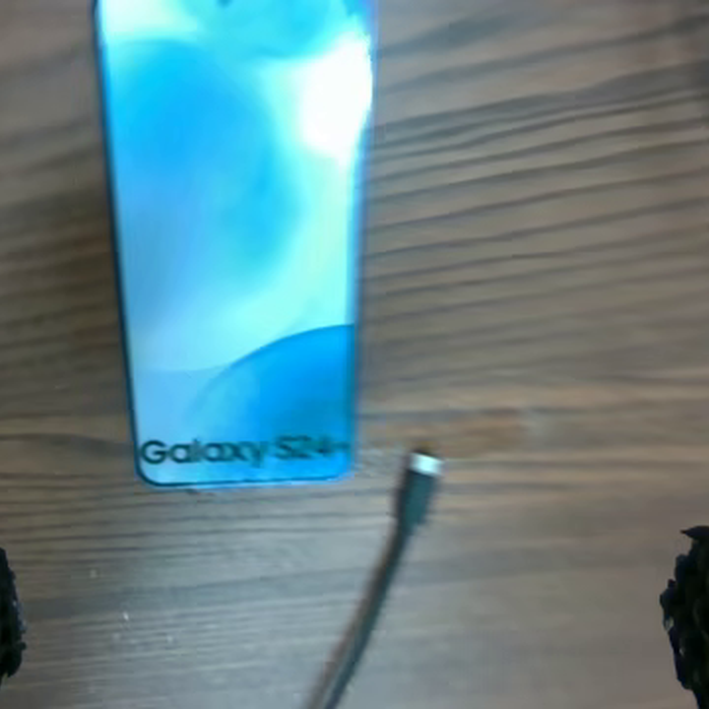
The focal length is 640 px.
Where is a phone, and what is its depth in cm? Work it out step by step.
Pixel: (237, 77)
Edges: (115, 243), (359, 243)
Apparent size = 359 − 115 = 244 px
Actual size ≈ 7.5 cm
Distance = focal length × actual size ÷ apparent size = 640 × 7.5 ÷ 244 = 19.7 cm
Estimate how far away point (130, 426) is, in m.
0.216
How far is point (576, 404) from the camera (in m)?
0.237
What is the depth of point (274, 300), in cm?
20.3
